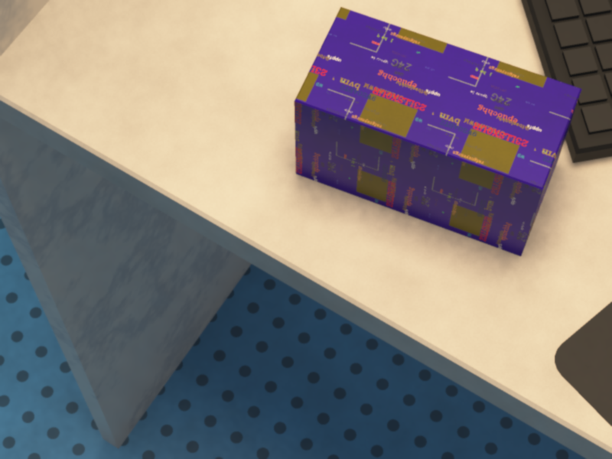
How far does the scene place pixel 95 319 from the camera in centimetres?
113.9

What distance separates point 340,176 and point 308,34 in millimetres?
107

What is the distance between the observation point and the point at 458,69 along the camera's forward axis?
0.687 meters

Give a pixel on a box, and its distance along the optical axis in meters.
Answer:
(431, 129), 0.672 meters

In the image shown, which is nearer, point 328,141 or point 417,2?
point 328,141

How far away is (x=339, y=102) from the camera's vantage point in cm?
67.9

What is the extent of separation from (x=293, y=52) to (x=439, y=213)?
139 mm

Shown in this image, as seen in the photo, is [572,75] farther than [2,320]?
No

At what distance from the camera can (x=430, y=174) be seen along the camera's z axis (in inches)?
27.10

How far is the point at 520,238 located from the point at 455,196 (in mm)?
43

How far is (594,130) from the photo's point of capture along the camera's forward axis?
74.1cm

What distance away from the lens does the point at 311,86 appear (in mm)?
683

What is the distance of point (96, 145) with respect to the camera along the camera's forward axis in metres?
0.758

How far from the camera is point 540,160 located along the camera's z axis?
0.664 m

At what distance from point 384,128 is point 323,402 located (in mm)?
771

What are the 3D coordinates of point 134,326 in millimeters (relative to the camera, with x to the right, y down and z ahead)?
(-157, 89, 1237)

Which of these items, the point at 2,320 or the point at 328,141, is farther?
the point at 2,320

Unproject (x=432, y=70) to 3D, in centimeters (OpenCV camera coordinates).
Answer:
(6.4, -8.1, 68.7)
